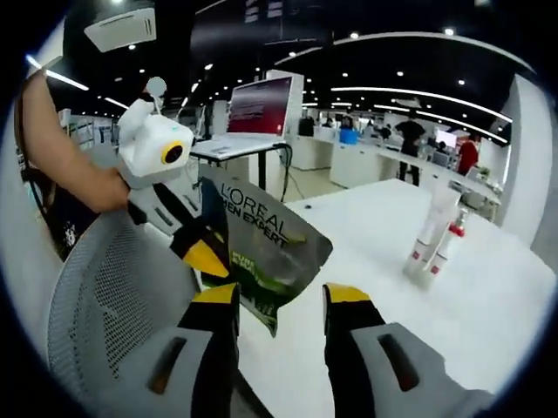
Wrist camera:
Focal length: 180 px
(1) Please compute the straight-line distance between the table at (x=370, y=235) and point (x=295, y=59). A rough figure will do. Don't use digits.
Solution: Four hundred fifty-eight centimetres.
(2) Please compute the straight-line distance between the open laptop at (x=257, y=108) and point (x=317, y=288). A rough figure will do. Don't use digits.
Solution: Sixty-three centimetres.
(3) Please compute the straight-line distance between point (x=154, y=149) and point (x=418, y=98). A rough figure will do. Don't use digits.
Solution: Six hundred fifteen centimetres.
